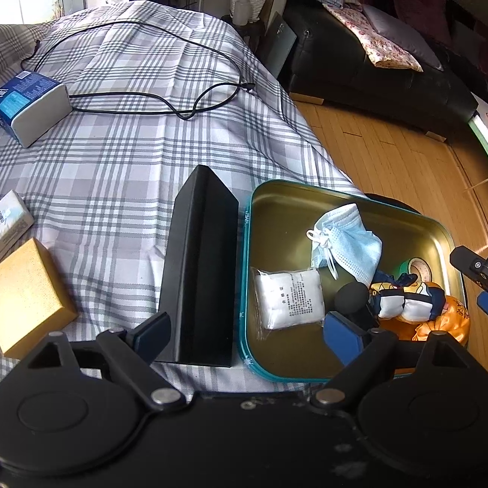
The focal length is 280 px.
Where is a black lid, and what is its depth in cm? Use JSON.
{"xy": [201, 270], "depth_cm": 20.0}
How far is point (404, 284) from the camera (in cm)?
26.8
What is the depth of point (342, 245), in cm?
26.8
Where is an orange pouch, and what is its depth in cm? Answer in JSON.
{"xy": [445, 319], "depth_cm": 25.5}
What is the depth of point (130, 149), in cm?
30.5
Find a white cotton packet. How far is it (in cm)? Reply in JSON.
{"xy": [289, 298], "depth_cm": 23.8}
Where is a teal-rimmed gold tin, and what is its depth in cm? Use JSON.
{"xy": [247, 263], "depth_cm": 24.0}
